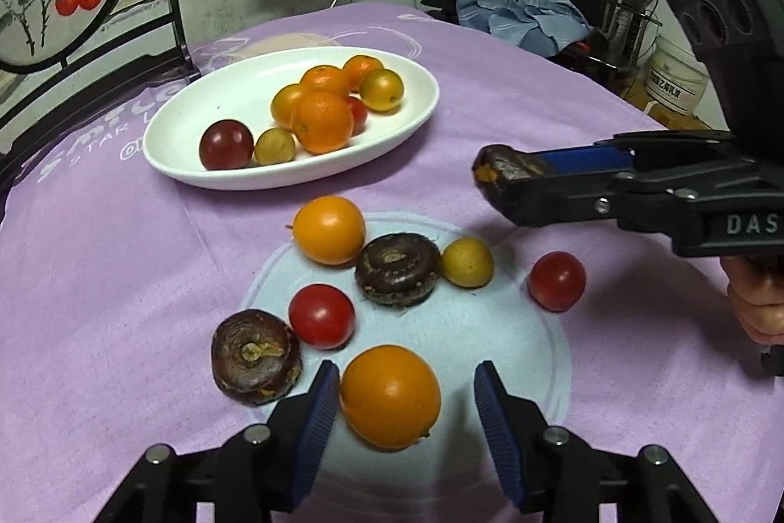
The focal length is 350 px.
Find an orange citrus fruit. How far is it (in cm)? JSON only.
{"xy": [390, 395], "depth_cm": 11.3}
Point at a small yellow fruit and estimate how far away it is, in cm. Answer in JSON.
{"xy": [467, 262], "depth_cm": 16.7}
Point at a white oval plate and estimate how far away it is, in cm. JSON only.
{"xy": [178, 145], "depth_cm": 23.6}
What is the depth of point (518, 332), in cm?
16.7
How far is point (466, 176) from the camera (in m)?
0.237
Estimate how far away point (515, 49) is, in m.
0.436
